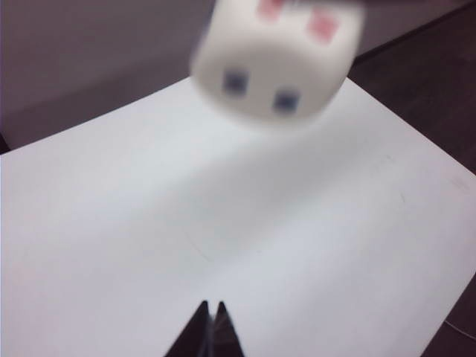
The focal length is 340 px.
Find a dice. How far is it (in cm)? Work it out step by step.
Pixel: (271, 61)
Edge pixels: (192, 60), (351, 63)
Apparent span = √((351 - 192)² + (63 - 60)²) = 159 px
Actual span ≈ 8.4 cm
Distance from the camera = focal length · actual span / apparent span = 340 · 8.4 / 159 = 18.0 cm
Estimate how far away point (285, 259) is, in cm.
35.9
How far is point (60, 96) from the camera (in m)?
0.756
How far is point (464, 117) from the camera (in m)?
1.634
